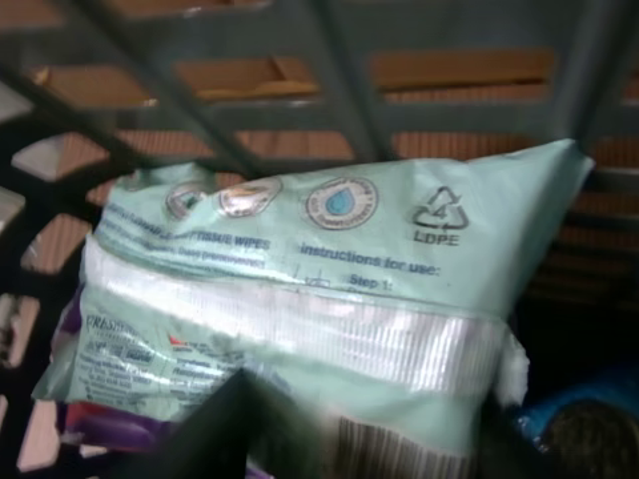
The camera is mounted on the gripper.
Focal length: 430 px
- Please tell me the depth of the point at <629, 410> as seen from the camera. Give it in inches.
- 5.9 inches
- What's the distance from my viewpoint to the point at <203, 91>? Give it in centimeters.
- 8.1 centimeters
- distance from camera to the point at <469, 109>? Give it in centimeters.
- 6.8 centimeters
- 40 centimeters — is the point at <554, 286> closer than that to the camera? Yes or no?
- yes
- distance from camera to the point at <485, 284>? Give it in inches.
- 2.8 inches
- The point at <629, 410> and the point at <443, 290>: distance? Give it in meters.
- 0.133 meters
